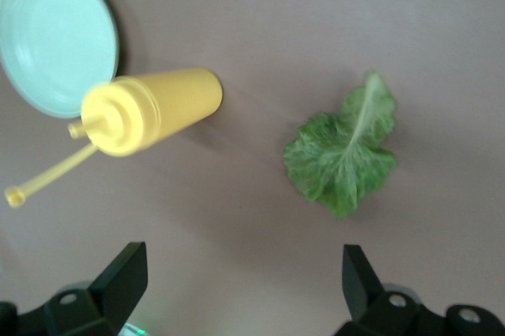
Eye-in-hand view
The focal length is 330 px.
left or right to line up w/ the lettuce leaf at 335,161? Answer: I'd say right.
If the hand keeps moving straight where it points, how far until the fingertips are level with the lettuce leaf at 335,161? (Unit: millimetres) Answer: About 218 millimetres.
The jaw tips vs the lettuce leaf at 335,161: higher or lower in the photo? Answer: In the photo, the jaw tips appear lower than the lettuce leaf at 335,161.
